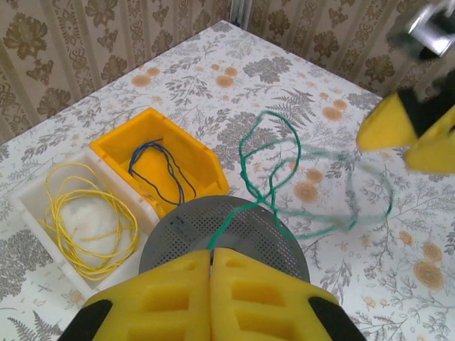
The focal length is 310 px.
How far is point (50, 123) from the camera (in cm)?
57.1
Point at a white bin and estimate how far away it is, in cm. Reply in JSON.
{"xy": [28, 191], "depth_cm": 39.4}
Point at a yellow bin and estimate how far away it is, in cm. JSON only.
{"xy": [119, 147], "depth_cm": 48.5}
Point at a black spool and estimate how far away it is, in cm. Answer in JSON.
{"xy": [265, 238], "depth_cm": 38.7}
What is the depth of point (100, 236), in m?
0.440
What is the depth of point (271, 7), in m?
0.813
